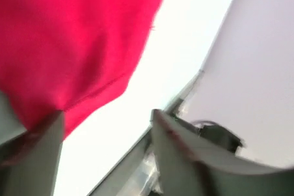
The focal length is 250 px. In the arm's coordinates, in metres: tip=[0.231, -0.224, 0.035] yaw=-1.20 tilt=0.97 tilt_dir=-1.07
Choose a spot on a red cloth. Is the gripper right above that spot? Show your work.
Red cloth: pixel (49, 11)
Going straight down, the gripper lands at: (83, 102)
Offset right in the picture ≈ -0.015 m
Offset up in the picture ≈ 0.068 m
Picture right, in the arm's axes = (cos(yaw), sin(yaw)) = (cos(-1.20), sin(-1.20)) = (0.362, -0.932)
Picture up, in the arm's axes = (-sin(yaw), cos(yaw)) = (0.932, 0.362)
Move = offset right × picture right + offset up × picture up = -0.015 × (0.362, -0.932) + 0.068 × (0.932, 0.362) = (0.058, 0.039) m
New position = tip + move = (0.231, -0.224) + (0.058, 0.039) = (0.289, -0.185) m
Distance to move = √(0.058² + 0.039²) = 0.070 m
Lined up (within 0.02 m)? 0.070 ≥ 0.02, so no
